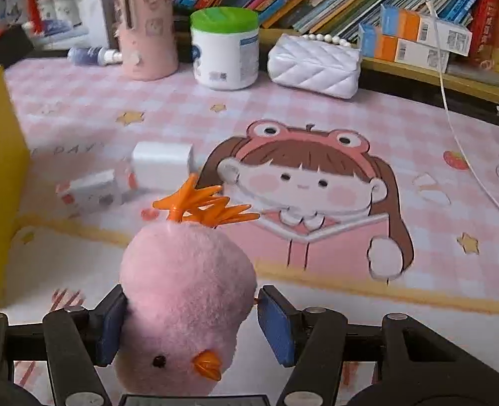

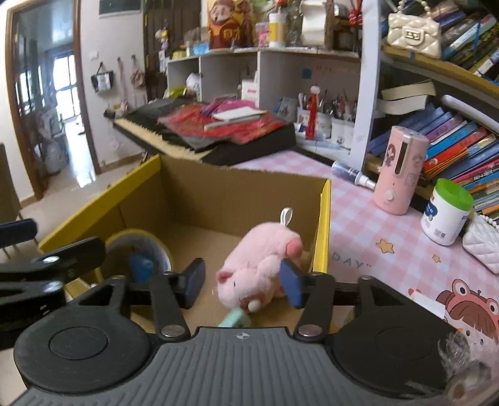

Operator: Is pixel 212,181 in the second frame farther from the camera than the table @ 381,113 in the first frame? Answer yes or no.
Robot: No
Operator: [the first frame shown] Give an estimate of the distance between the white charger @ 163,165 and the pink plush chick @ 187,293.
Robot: About 221 mm
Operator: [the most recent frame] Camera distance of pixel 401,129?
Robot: About 346 mm
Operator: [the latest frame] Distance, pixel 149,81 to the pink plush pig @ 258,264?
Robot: About 2515 mm
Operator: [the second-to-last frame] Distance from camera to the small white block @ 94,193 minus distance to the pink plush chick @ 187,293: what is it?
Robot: About 196 mm
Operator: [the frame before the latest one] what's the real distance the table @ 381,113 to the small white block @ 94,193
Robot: About 378 mm
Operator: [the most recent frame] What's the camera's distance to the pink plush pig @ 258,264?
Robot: About 229 mm
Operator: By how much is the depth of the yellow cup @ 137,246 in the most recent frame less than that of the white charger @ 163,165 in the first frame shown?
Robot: 70 mm
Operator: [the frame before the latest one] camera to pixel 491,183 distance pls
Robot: About 380 mm
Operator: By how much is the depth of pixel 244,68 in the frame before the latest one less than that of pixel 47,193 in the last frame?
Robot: 1498 mm
